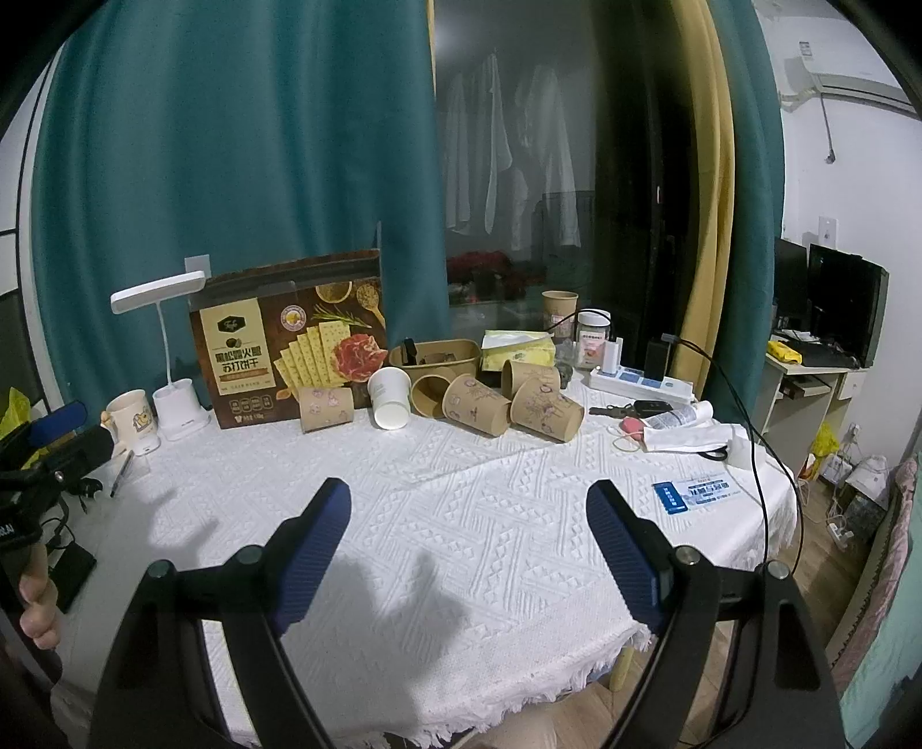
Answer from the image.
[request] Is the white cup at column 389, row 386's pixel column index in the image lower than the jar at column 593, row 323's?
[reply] yes
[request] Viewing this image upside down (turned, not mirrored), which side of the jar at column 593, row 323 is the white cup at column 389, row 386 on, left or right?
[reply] right
